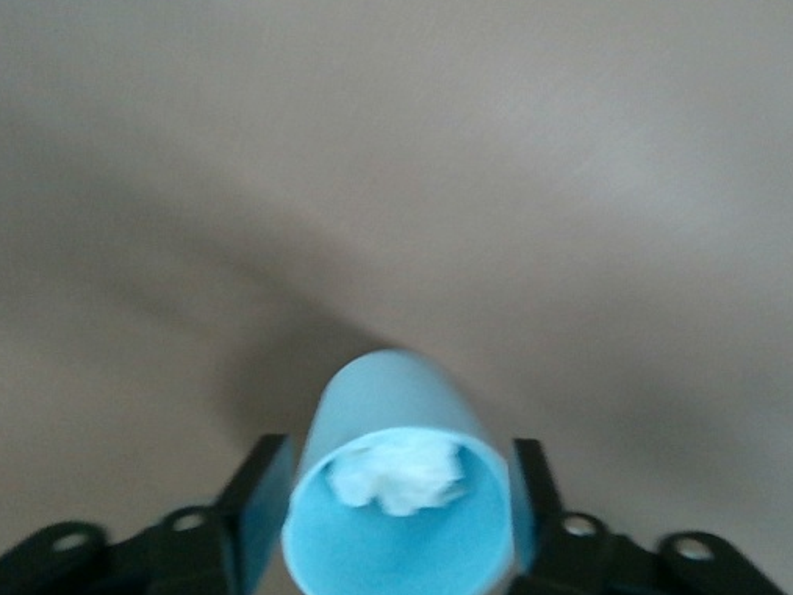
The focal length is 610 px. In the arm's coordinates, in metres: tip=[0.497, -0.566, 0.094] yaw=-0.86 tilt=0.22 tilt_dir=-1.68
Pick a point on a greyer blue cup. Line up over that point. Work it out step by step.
Greyer blue cup: at (373, 566)
Going straight down, the gripper lands at: (382, 374)
Gap right in the image ≈ -0.008 m
Gap up in the image ≈ -0.043 m
Image right, in the arm's axes = (cos(yaw), sin(yaw)) = (cos(-0.86), sin(-0.86)) = (0.652, -0.758)
Image up, in the arm's axes = (-sin(yaw), cos(yaw)) = (0.758, 0.652)
Move = gap right × image right + gap up × image up = -0.008 × (0.652, -0.758) + (-0.043) × (0.758, 0.652) = (-0.038, -0.022) m
Target = tip + move = (0.497, -0.566) + (-0.038, -0.022) = (0.459, -0.588) m
Distance to move = √((-0.038)² + (-0.022)²) = 0.044 m
Lined up already (within 0.02 m)? 0.044 ≥ 0.02, so no
